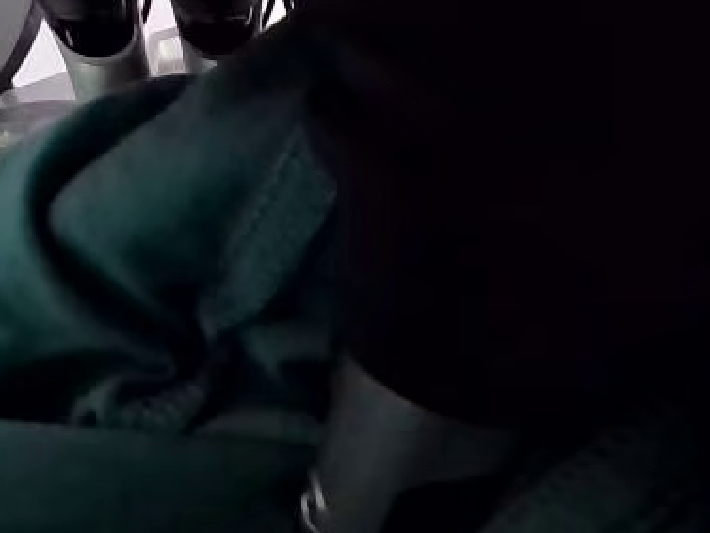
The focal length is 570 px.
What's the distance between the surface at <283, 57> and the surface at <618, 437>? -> 0.068 meters
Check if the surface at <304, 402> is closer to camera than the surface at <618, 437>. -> no
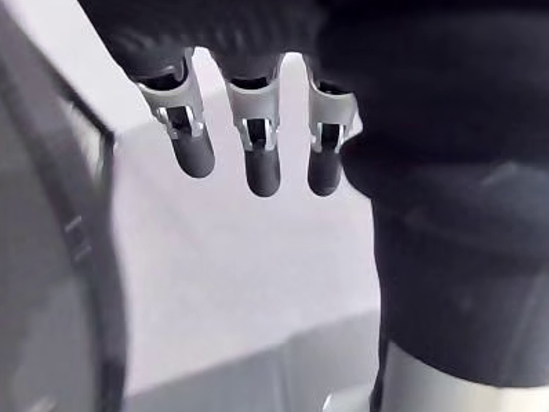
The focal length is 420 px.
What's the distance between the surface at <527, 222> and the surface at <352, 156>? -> 0.028 meters
